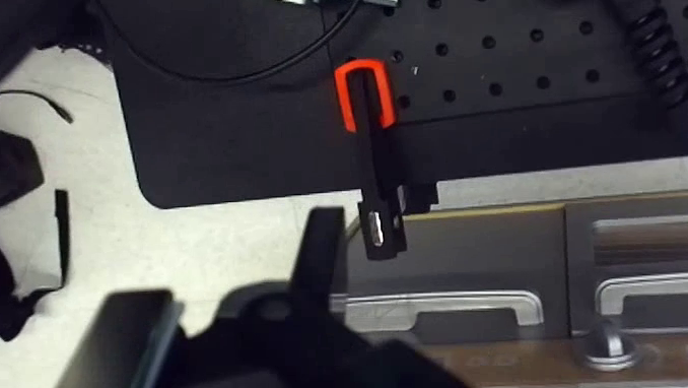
Depth check: which is nearer the camera, the spot at (397,115) or the spot at (250,232)? Answer: the spot at (397,115)
Depth check: which is nearer the camera, the spot at (204,259) or the spot at (315,119)? Answer: the spot at (315,119)
Depth check: which is nearer the camera, the spot at (211,83) or the spot at (426,365)? Answer: the spot at (426,365)
Compute the depth of the spot at (493,193) in camera coordinates. (Unit: centimetres) Answer: 112.8 centimeters
